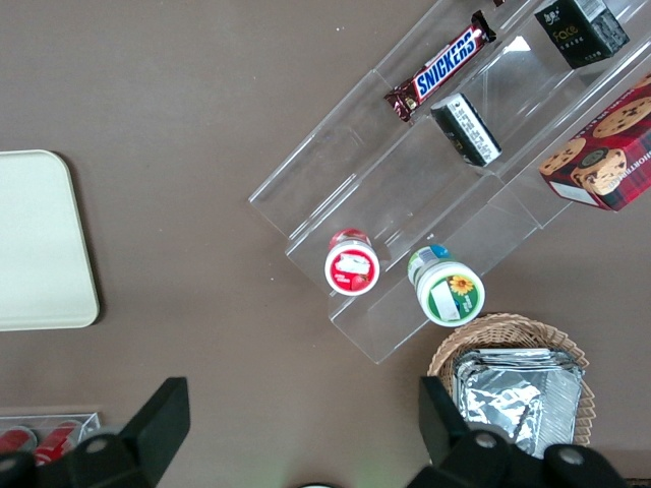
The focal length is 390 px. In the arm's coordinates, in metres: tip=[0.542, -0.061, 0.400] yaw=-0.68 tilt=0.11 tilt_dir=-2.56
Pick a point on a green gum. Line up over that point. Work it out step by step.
Green gum: at (447, 291)
Spot straight below the gripper: (334, 215)
Error right in the image ≈ 0.101 m
Error up in the image ≈ -0.029 m
Image right, in the arm's axes = (cos(yaw), sin(yaw)) = (cos(-0.68), sin(-0.68)) = (0.778, -0.629)
Image up, in the arm's axes = (-sin(yaw), cos(yaw)) = (0.629, 0.778)
Move = error right × image right + error up × image up = 0.101 × (0.778, -0.629) + (-0.029) × (0.629, 0.778) = (0.060, -0.086) m
Goal = tip + move = (0.542, -0.061) + (0.060, -0.086) = (0.602, -0.147) m
Length of the move = √(0.060² + (-0.086)²) = 0.105 m
Lined up to begin with (within 0.02 m)? 0.105 ≥ 0.02, so no
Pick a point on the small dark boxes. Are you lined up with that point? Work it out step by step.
Small dark boxes: at (582, 31)
Spot straight below the gripper: (334, 215)
Error right in the image ≈ 0.238 m
Error up in the image ≈ 0.192 m
Image right, in the arm's axes = (cos(yaw), sin(yaw)) = (cos(-0.68), sin(-0.68)) = (0.778, -0.629)
Image up, in the arm's axes = (-sin(yaw), cos(yaw)) = (0.629, 0.778)
Move = error right × image right + error up × image up = 0.238 × (0.778, -0.629) + 0.192 × (0.629, 0.778) = (0.306, 0.000) m
Goal = tip + move = (0.542, -0.061) + (0.306, 0.000) = (0.848, -0.061) m
Length of the move = √(0.306² + 0.000²) = 0.306 m
Lined up (within 0.02 m)? 0.306 ≥ 0.02, so no
